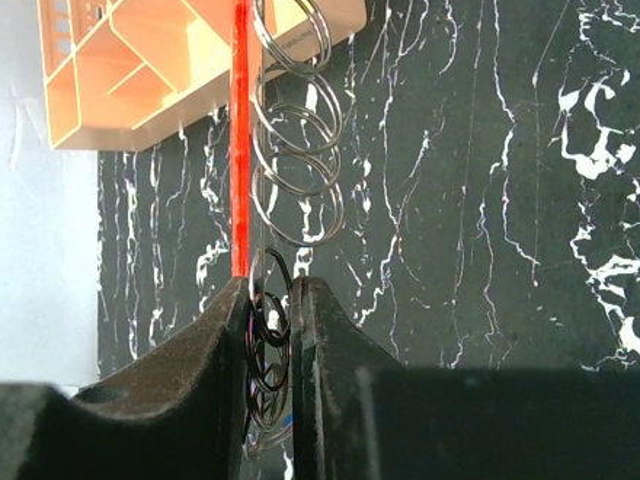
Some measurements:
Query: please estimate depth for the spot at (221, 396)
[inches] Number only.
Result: 2.8
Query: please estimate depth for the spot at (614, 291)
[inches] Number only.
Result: 9.5
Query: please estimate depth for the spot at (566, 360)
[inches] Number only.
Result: 10.2
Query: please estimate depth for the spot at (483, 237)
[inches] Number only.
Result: 11.3
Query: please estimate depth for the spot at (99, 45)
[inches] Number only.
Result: 17.4
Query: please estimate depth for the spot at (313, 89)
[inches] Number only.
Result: 14.8
